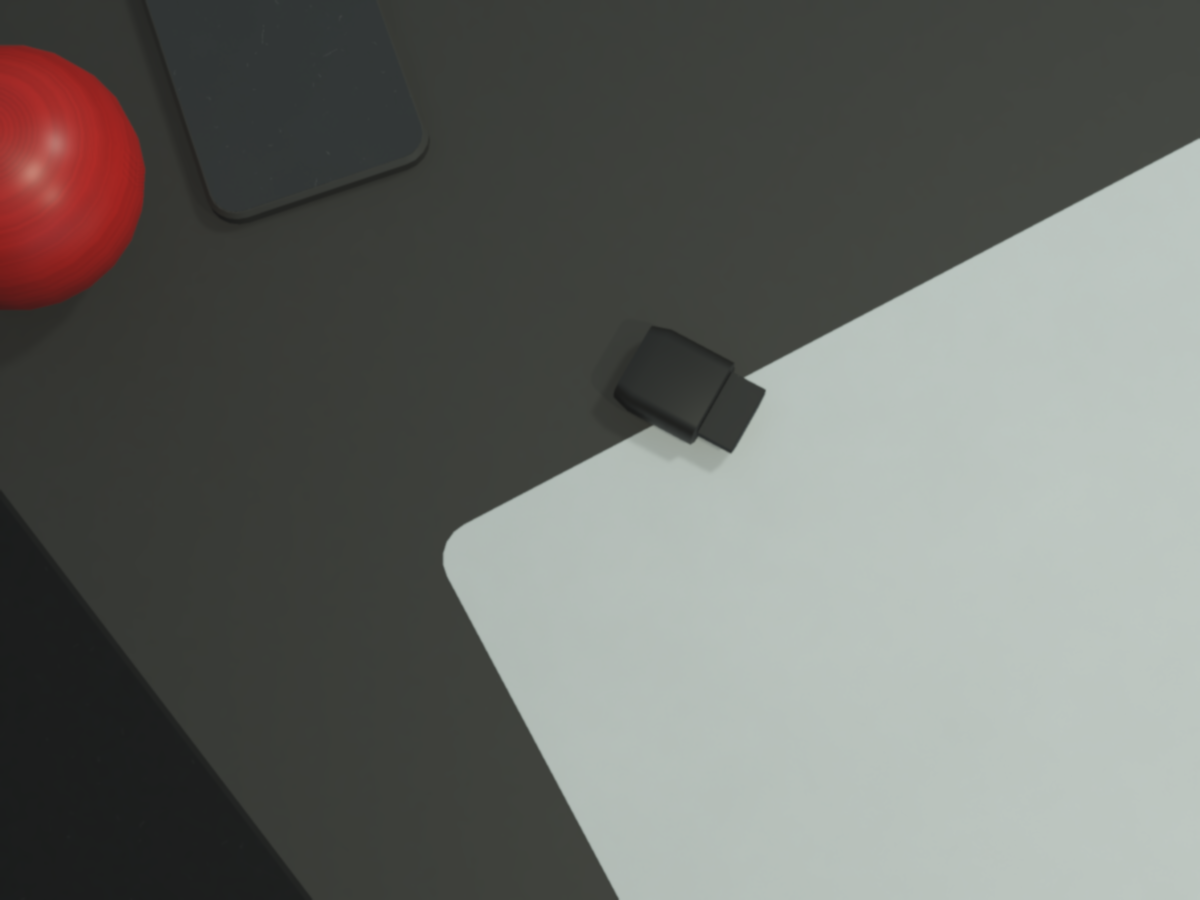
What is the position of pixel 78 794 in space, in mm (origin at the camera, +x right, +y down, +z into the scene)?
(-309, 204, 1393)

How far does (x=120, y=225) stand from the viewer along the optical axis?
0.738 m

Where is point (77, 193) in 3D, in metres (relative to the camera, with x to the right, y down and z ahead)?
(-0.160, -0.078, 0.719)

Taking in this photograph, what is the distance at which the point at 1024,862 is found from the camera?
727 mm

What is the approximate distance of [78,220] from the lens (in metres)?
0.722

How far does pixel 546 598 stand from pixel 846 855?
0.124 meters

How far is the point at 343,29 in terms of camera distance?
0.793m

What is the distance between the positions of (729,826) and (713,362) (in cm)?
14.7

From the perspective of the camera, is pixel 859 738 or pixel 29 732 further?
pixel 29 732

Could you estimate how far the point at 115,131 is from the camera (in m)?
0.733

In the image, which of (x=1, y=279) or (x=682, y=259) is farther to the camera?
(x=682, y=259)

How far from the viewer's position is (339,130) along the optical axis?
784mm

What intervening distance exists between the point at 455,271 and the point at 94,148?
0.413ft

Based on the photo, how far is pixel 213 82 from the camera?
789 mm

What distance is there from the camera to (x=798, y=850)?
28.70 inches

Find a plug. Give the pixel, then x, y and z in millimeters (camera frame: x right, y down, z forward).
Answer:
(688, 390), at (28, -19, 753)

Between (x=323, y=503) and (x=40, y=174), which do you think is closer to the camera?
(x=40, y=174)

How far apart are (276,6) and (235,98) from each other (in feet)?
0.117
